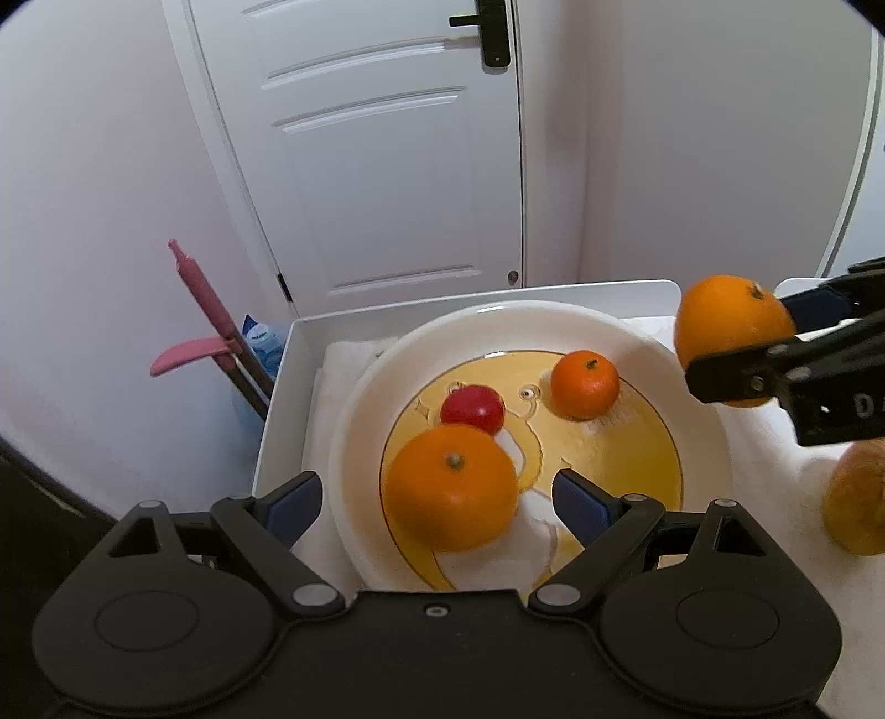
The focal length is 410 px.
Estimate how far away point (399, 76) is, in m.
0.782
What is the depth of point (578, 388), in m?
0.206
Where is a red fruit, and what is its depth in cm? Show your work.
Pixel: (474, 405)
Edges: (444, 400), (504, 414)
Span in the image = √((504 - 444)² + (414 - 400)²) = 62 px
Actual span ≈ 3.2 cm
Depth = focal length × actual span / span in the image = 410 × 3.2 / 62 = 21.2 cm
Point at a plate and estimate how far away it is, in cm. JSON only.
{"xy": [659, 443], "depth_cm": 20.3}
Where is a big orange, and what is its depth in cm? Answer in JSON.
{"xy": [449, 490], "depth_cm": 15.7}
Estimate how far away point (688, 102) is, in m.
0.468
